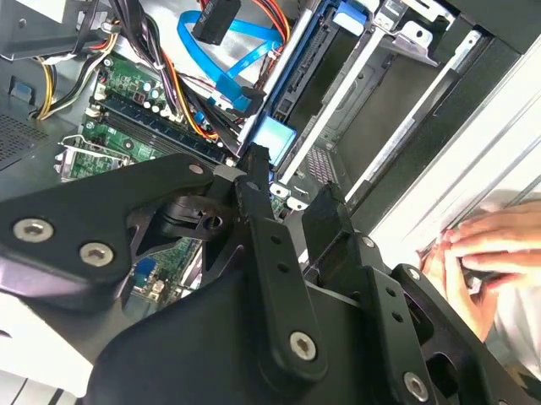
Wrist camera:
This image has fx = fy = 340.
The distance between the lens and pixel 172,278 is 44 cm.
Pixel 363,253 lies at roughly 11 cm from the camera.
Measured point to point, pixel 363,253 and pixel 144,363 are 8 cm apart.
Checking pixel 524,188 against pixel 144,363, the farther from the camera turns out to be pixel 524,188.
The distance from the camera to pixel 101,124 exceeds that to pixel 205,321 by 28 cm.
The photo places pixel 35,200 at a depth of 7 cm.
